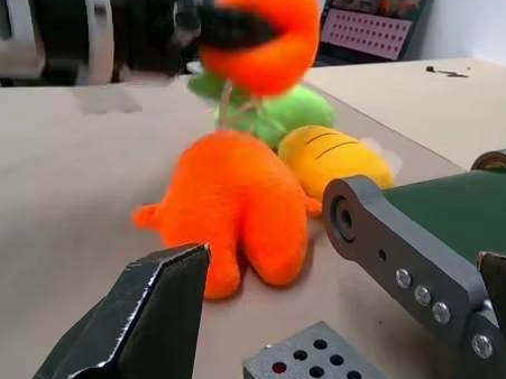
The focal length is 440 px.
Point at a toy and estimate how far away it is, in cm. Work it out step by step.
Location: (233, 196)
Edges: (179, 160), (292, 281)
Size in pixels = sqrt((292 - 179)**2 + (281 - 160)**2) = 166 px
True size ~ 10.3 cm
Depth = focal length * true size / size in pixels = 440 * 10.3 / 166 = 27.3 cm
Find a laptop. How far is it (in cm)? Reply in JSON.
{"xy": [373, 9], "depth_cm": 97.5}
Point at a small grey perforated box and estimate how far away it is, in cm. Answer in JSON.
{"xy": [313, 372], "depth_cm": 17.2}
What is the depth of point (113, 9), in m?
0.23
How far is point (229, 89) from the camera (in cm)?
31.7
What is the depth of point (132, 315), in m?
0.06
